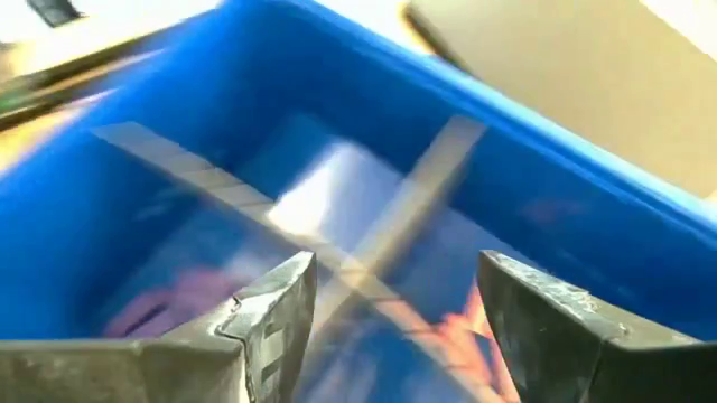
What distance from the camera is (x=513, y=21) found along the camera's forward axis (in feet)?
1.89

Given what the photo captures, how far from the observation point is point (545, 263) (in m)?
0.41

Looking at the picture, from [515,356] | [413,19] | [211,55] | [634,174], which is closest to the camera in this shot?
[515,356]

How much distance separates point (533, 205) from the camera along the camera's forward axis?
0.35 metres

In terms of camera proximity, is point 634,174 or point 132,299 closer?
point 634,174

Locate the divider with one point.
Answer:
(392, 224)

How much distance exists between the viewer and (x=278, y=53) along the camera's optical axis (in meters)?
0.42

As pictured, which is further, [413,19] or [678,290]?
[413,19]

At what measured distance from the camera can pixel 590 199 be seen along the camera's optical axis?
304mm

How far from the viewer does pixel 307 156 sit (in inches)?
19.31

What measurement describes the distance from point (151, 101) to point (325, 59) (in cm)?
17.8

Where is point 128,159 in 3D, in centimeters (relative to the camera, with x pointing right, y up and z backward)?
(-24.6, 4.4, -37.3)

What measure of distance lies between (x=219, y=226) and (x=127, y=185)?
0.13 meters

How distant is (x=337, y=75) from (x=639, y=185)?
29.0 cm

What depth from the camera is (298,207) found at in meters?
0.47

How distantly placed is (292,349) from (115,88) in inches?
13.67

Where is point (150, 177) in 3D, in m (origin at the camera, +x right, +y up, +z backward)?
(-0.244, 0.028, -0.408)

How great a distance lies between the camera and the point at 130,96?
1.100ft
